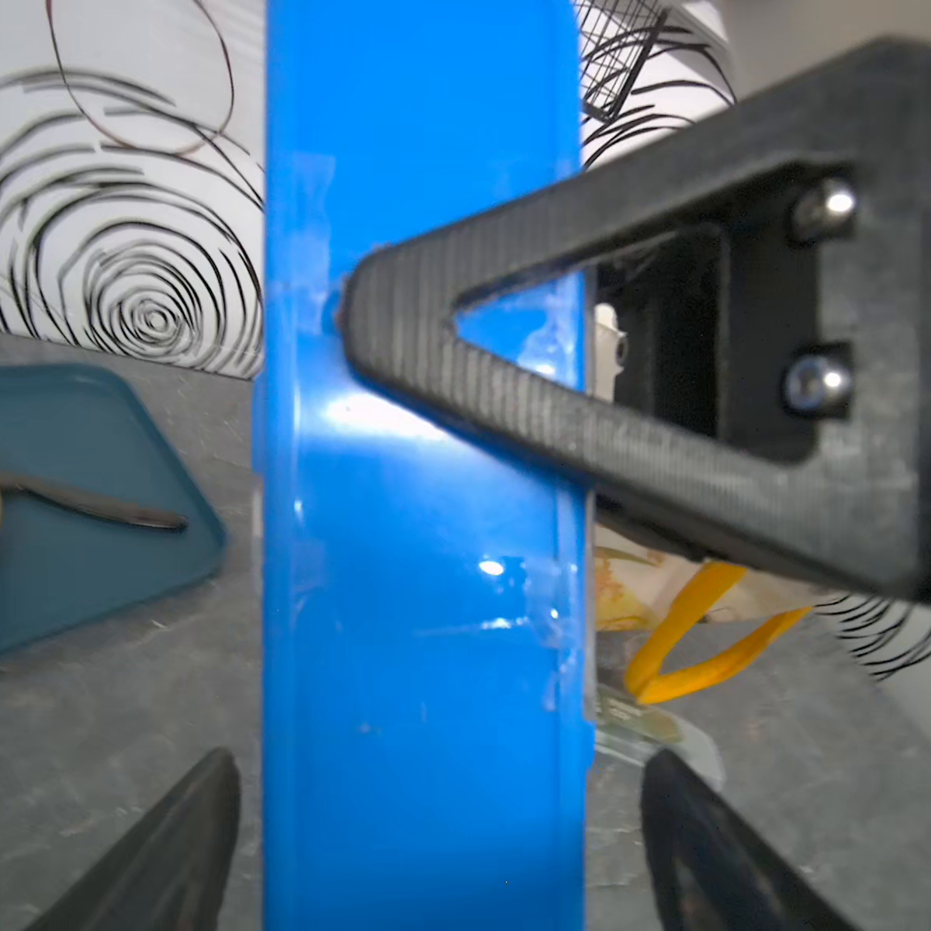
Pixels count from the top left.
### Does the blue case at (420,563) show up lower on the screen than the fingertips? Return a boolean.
False

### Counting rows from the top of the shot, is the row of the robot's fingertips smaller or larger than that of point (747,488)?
Larger

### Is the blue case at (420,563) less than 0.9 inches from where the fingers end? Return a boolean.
False

